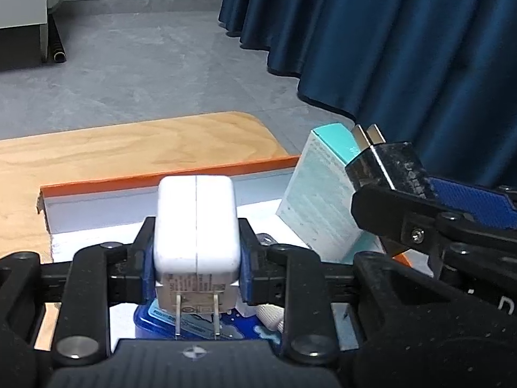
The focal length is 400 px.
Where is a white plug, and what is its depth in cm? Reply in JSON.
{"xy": [197, 243], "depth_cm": 11.9}
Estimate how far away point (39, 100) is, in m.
1.016
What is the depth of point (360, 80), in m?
1.108
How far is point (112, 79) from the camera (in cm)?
116.1
